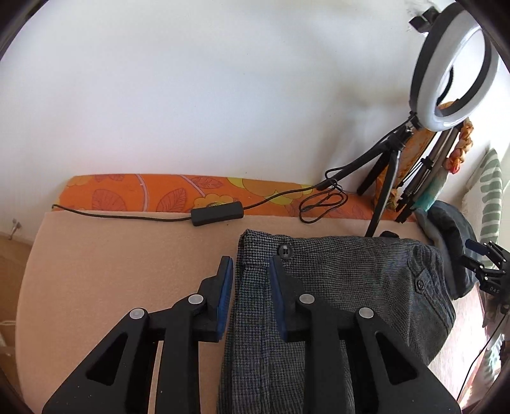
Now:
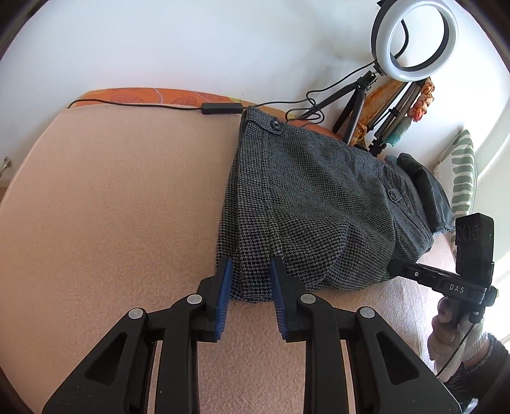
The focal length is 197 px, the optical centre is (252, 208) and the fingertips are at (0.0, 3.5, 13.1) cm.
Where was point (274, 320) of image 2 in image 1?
out of view
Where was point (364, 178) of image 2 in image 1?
[391, 281]
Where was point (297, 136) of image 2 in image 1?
[311, 260]
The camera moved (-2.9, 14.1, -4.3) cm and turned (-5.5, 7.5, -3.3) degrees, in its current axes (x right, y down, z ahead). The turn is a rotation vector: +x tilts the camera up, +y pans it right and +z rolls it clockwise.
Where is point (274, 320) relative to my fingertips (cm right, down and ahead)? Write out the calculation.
In image 1: out of view, so can't triangulate
Depth ≈ 13.5 cm
Right of the camera ≈ 1.7 cm
Down from the camera ≈ 8.7 cm
From the fingertips = (right, down, depth) - fingertips = (1.7, 8.7, 13.5) - (0.0, 3.5, 13.1) = (1.7, 5.2, 0.4) cm
Would closing now pinch that exact spot? no
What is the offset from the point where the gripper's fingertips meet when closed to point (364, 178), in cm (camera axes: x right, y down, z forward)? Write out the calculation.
In image 1: (391, 281)
Lens distortion: too large to triangulate
Depth ≈ 28.1 cm
Right of the camera ≈ 18.2 cm
Down from the camera ≈ -5.0 cm
From the fingertips = (right, down, depth) - fingertips = (18.2, -5.0, 28.1) - (0.0, 3.5, 13.1) = (18.2, -8.5, 15.0) cm
Would closing now pinch that exact spot? no
